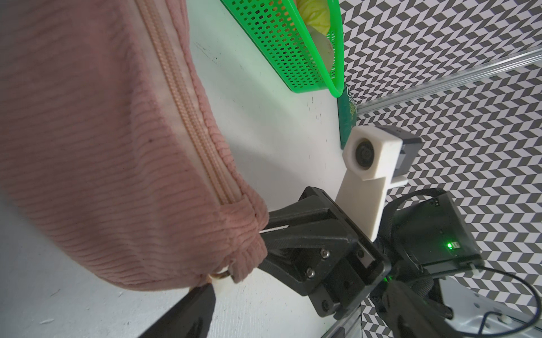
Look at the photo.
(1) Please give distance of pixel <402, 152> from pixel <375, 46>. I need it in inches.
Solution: approximately 24.4 inches
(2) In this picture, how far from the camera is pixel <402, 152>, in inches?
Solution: approximately 5.5 inches
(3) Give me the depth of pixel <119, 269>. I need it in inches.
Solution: approximately 4.1 inches
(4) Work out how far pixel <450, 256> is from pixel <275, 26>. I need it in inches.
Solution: approximately 13.0 inches
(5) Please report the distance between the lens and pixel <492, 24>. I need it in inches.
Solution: approximately 20.5 inches
